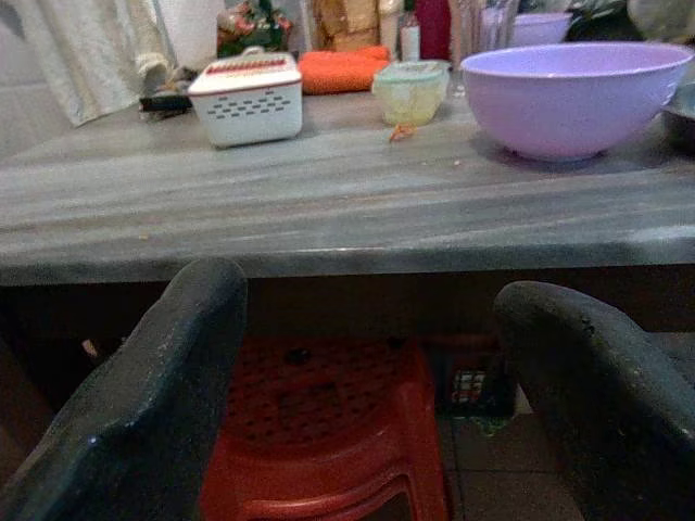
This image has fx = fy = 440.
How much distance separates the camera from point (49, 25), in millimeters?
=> Maybe 800 mm.
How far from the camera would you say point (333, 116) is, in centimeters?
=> Depth: 47.7 cm.
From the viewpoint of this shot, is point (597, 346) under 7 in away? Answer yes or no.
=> yes
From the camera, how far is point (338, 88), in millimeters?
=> The camera is 590 mm from point (338, 88).
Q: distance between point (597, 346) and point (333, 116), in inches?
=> Just about 17.5 in.
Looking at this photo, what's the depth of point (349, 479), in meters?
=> It's about 0.449 m away.
